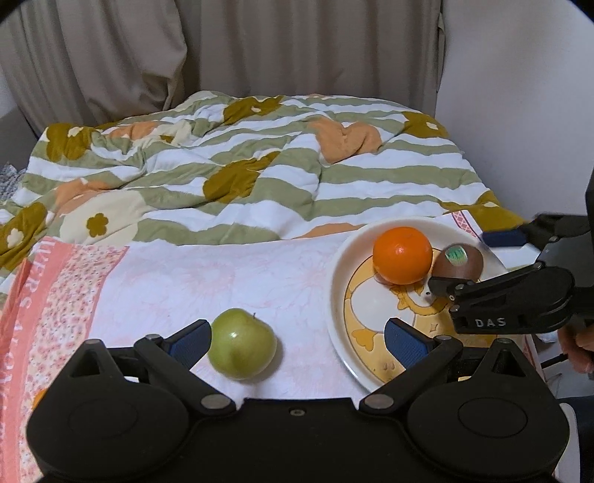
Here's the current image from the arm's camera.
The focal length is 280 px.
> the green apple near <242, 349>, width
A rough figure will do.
approx. 2 in
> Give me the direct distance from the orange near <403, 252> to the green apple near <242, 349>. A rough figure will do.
approx. 6 in
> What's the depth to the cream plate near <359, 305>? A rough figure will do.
approx. 10 in
